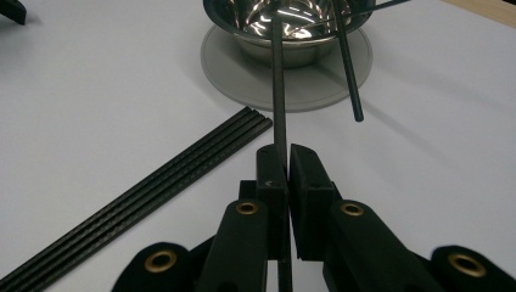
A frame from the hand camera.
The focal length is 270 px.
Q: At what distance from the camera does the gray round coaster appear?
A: 225 mm
